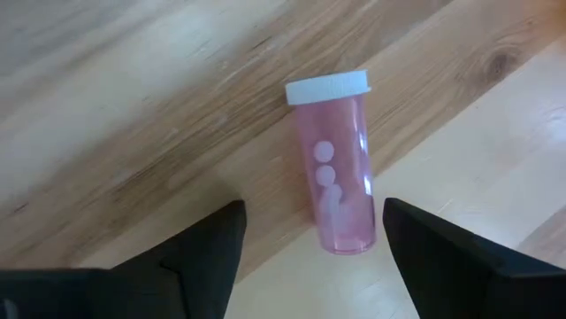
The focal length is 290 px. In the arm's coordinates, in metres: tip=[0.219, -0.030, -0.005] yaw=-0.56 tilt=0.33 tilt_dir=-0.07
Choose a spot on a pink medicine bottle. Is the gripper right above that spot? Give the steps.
Pink medicine bottle: pixel (325, 97)
Where the gripper would land: (312, 212)
Offset right in the picture ~ 0.000 m
Offset up in the picture ~ 0.042 m
Picture right, in the arm's axes = (cos(yaw), sin(yaw)) = (cos(-0.56), sin(-0.56)) = (0.847, -0.531)
Picture up, in the arm's axes = (-sin(yaw), cos(yaw)) = (0.531, 0.847)
Move = offset right * picture right + offset up * picture up = 0.000 * (0.847, -0.531) + 0.042 * (0.531, 0.847) = (0.022, 0.036) m
Goal = tip + move = (0.219, -0.030) + (0.022, 0.036) = (0.241, 0.006) m
Distance to move = sqrt(0.022**2 + 0.036**2) = 0.042 m
Lined up (within 0.02 m)? 0.042 >= 0.02, so no
